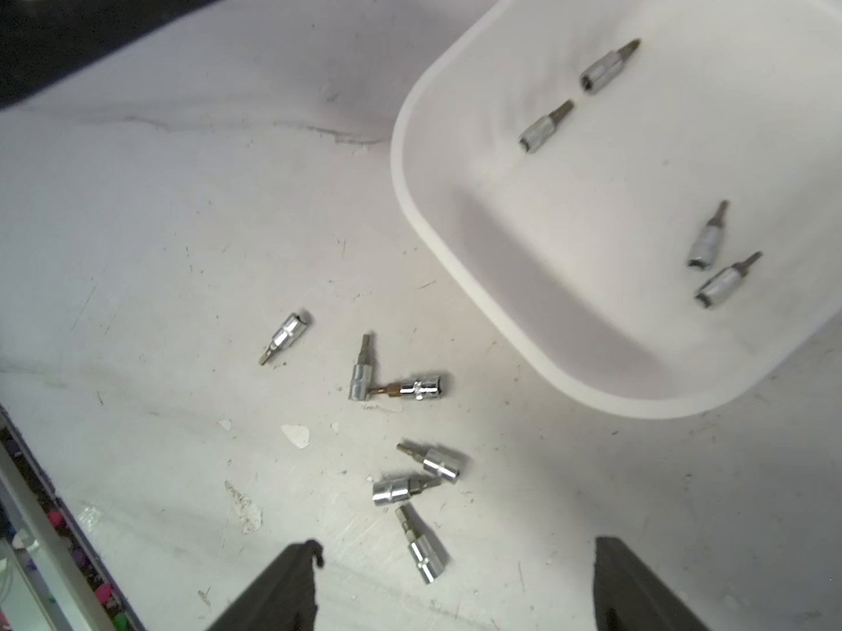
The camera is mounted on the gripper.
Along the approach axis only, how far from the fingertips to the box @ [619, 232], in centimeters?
14.0
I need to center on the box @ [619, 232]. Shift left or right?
right
